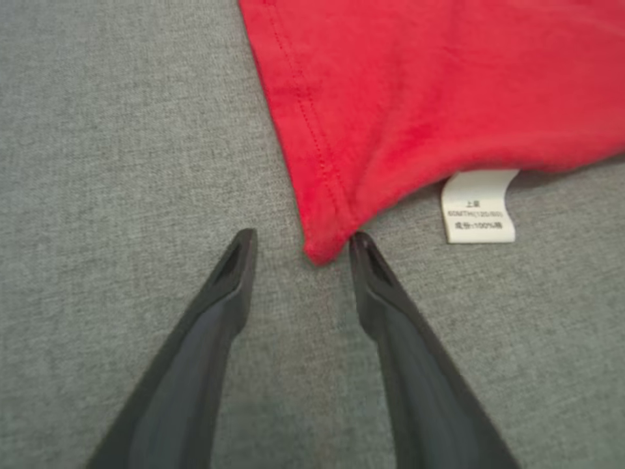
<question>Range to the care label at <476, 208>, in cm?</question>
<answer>11.8 centimetres</answer>
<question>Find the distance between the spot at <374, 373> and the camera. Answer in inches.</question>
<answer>3.8 inches</answer>
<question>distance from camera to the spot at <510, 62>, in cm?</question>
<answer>14.8 centimetres</answer>
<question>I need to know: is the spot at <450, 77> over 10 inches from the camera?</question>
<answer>No</answer>
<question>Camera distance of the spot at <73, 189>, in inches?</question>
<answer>4.0 inches</answer>
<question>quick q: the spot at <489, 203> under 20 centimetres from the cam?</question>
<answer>Yes</answer>
